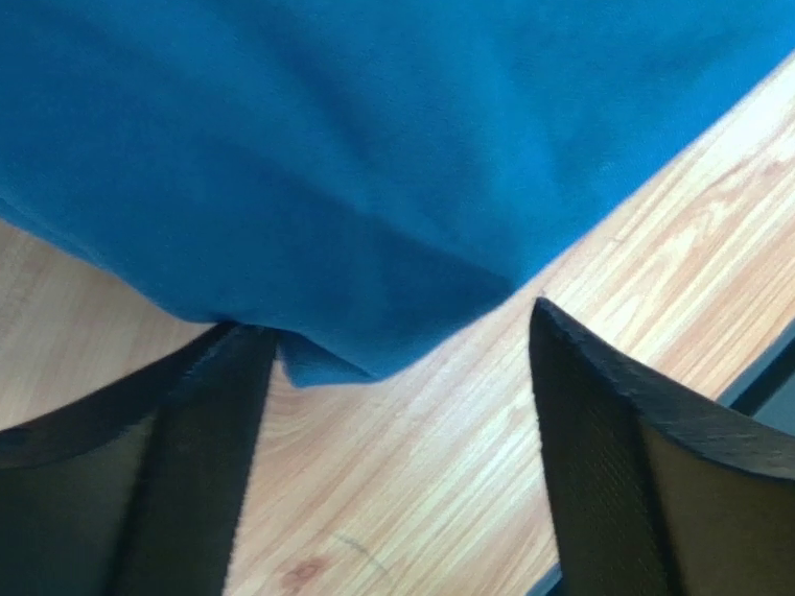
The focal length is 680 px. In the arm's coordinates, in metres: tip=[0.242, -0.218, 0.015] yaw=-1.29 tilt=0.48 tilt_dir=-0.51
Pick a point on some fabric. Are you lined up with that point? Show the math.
Fabric: at (308, 72)
Spot straight below the gripper: (395, 313)
Error right in the picture ≈ -0.015 m
Error up in the picture ≈ 0.055 m
Picture right, in the arm's axes = (cos(yaw), sin(yaw)) = (cos(-1.29), sin(-1.29)) = (0.277, -0.961)
Picture up, in the arm's axes = (-sin(yaw), cos(yaw)) = (0.961, 0.277)
Move = error right × picture right + error up × picture up = -0.015 × (0.277, -0.961) + 0.055 × (0.961, 0.277) = (0.049, 0.030) m
Goal = tip + move = (0.242, -0.218) + (0.049, 0.030) = (0.291, -0.188) m
Distance to move = √(0.049² + 0.030²) = 0.057 m
Lined up (within 0.02 m)? 0.057 ≥ 0.02, so no
